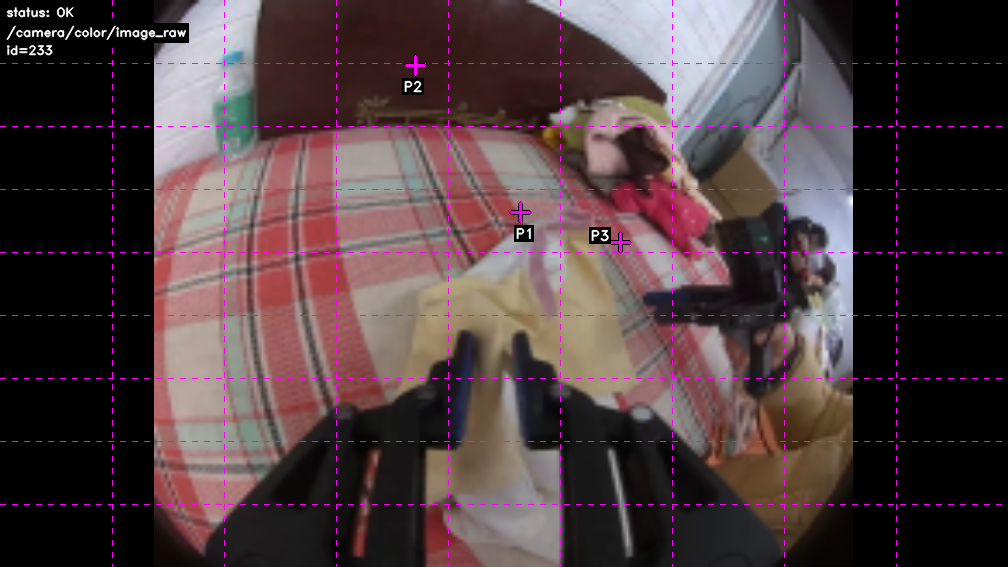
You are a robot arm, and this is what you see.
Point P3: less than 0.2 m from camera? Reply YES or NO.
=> NO
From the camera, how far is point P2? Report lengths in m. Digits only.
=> 0.268
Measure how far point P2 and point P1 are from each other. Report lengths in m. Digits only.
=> 0.253
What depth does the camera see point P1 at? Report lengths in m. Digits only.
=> 0.305
